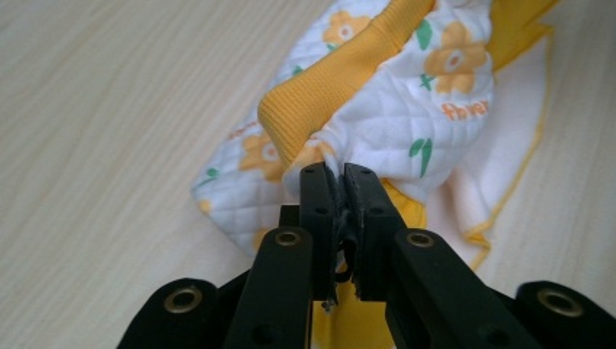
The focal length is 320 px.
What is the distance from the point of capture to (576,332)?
4.9 centimetres

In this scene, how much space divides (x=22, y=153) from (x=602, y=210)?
1.122 feet

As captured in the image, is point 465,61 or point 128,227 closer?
point 465,61

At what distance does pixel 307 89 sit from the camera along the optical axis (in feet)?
0.35

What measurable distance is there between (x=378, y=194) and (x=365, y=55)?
0.180 feet

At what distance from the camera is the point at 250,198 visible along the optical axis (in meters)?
0.13

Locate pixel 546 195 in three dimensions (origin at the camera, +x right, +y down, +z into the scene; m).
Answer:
(0.131, 0.011, 0.172)

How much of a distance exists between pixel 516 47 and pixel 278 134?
184 millimetres

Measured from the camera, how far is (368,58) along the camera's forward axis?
11.3 cm

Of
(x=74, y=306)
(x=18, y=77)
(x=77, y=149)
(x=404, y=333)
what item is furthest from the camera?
(x=18, y=77)

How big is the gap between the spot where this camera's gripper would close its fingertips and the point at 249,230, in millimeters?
41

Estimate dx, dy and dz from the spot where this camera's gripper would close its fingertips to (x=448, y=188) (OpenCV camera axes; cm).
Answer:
(6.5, 0.0, 5.5)

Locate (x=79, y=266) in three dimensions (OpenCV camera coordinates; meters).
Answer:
(-0.125, 0.050, 0.171)

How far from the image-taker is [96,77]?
220 millimetres

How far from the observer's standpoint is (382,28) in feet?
0.37

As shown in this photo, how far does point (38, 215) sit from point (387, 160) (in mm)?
201

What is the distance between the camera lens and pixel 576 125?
0.19 metres

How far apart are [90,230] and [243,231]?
0.353 feet

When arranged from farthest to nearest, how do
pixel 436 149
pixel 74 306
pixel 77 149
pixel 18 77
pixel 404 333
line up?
pixel 18 77
pixel 77 149
pixel 74 306
pixel 436 149
pixel 404 333

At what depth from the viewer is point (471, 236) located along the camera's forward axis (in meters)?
0.16

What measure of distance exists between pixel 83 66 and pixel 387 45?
22.2 centimetres

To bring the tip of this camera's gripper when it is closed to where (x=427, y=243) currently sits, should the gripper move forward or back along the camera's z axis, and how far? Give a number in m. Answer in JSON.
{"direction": "back", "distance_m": 0.045}

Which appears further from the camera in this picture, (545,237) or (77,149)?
(77,149)

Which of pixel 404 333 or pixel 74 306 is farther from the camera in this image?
pixel 74 306

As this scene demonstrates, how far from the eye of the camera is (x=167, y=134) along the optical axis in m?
0.20

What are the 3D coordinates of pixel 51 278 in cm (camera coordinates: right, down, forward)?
(-13.9, 5.6, 16.9)

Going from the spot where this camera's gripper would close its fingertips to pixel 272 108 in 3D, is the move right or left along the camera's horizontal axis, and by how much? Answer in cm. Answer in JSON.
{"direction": "left", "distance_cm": 2.2}
